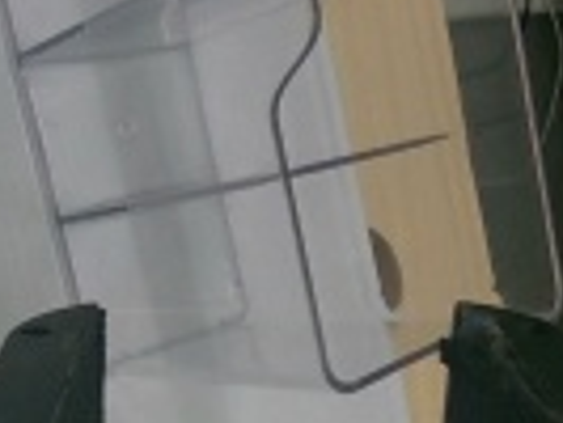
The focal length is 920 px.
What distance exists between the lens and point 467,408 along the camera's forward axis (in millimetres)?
96

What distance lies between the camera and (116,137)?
249mm

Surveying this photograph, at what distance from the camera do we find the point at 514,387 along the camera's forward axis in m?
0.09

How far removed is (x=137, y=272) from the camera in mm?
241

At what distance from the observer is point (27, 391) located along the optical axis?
0.08 m

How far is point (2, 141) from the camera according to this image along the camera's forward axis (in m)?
0.23
